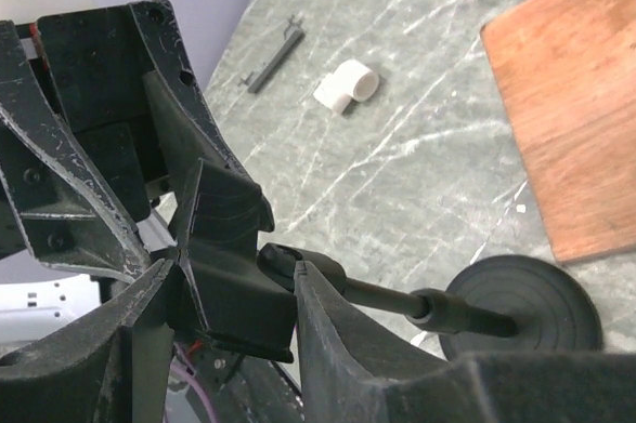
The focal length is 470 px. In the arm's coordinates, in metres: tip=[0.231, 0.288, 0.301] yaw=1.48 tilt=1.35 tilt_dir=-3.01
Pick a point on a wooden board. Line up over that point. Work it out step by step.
Wooden board: pixel (595, 50)
Where the gripper would land: (236, 269)
Gap right in the picture ~ 0.086 m
Gap up in the picture ~ 0.203 m
Picture right, in the arm's axes = (cos(yaw), sin(yaw)) = (cos(1.48), sin(1.48)) = (0.091, 0.996)
Picture up, in the arm's axes = (-sin(yaw), cos(yaw)) = (-0.996, 0.091)
Move = gap right * picture right + gap up * picture up = 0.086 * (0.091, 0.996) + 0.203 * (-0.996, 0.091) = (-0.194, 0.104) m
Goal = tip + move = (0.231, 0.288) + (-0.194, 0.104) = (0.037, 0.392) m
Distance to move = sqrt((-0.194)**2 + 0.104**2) = 0.220 m
Lined up before the move (within 0.02 m)? 0.220 >= 0.02, so no
